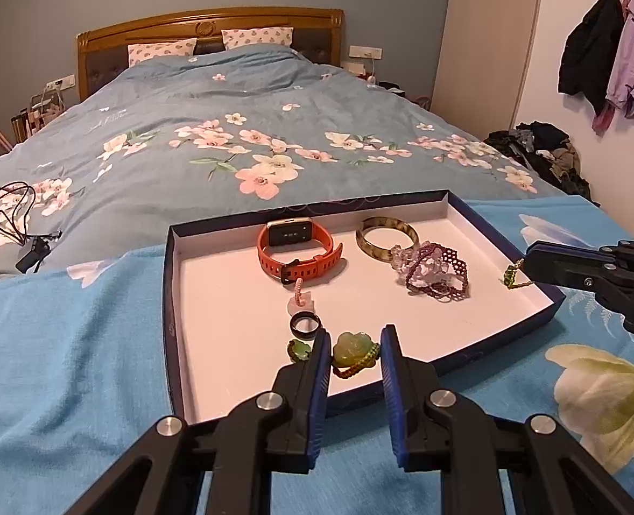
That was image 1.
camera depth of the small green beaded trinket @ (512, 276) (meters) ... 0.169
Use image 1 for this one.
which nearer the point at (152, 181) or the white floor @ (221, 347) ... white floor @ (221, 347)
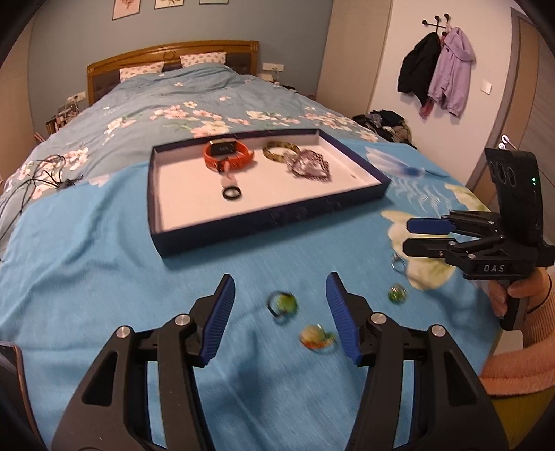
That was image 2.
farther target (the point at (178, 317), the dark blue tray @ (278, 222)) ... dark blue tray @ (278, 222)
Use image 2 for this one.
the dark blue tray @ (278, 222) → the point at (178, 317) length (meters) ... 0.147
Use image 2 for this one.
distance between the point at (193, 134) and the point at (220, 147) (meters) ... 0.250
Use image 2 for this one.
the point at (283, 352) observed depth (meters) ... 0.129
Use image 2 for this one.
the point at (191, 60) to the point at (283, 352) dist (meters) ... 2.156
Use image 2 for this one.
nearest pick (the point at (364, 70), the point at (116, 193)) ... point at (116, 193)
